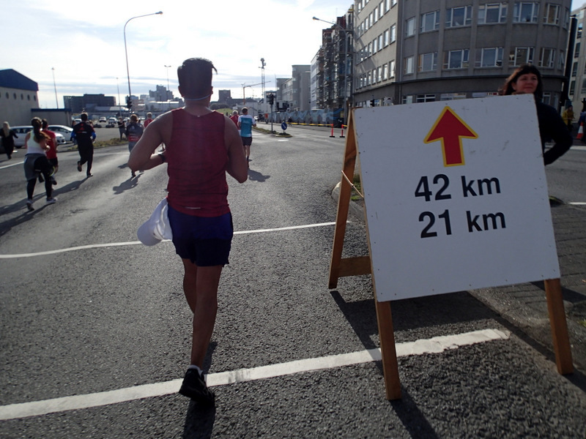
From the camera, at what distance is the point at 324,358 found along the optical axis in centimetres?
297

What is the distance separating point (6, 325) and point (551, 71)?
5029cm

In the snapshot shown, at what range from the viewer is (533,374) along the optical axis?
269cm

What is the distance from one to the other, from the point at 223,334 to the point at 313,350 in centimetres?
76

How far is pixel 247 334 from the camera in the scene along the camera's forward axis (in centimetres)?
337

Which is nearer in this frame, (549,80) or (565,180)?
(565,180)

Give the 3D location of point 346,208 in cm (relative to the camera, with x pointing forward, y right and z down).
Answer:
(394, 49, -10)

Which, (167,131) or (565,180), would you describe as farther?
(565,180)

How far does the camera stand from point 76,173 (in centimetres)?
1504

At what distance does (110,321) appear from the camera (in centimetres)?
370

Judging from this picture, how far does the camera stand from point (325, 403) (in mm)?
2490

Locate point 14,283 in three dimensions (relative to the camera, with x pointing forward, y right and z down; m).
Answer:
(4.75, -3.07, 0.71)

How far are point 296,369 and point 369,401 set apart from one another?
0.55m

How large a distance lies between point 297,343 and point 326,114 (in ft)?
215

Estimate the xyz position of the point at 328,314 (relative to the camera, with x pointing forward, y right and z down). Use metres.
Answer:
(3.66, 0.30, 0.81)

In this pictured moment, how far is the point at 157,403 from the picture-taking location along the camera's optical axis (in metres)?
2.55

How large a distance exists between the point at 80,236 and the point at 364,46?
65459 mm

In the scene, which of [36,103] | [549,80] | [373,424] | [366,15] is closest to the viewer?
[373,424]

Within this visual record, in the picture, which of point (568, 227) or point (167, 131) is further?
point (568, 227)

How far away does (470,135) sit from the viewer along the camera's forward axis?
9.38ft

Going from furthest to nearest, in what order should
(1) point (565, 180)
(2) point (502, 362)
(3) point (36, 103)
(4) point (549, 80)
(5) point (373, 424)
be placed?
(3) point (36, 103)
(4) point (549, 80)
(1) point (565, 180)
(2) point (502, 362)
(5) point (373, 424)

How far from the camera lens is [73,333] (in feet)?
11.5

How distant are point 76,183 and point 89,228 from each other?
6.32 m
